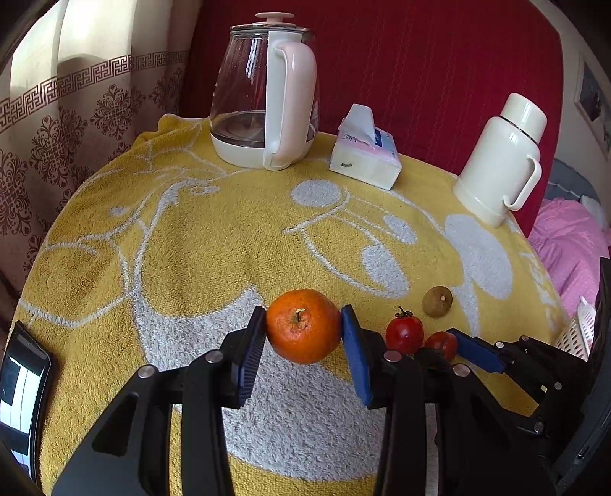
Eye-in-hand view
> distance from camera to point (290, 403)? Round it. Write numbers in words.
Twelve centimetres.
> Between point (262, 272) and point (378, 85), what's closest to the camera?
Point (262, 272).
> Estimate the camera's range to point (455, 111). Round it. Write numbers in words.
Sixty-three centimetres.
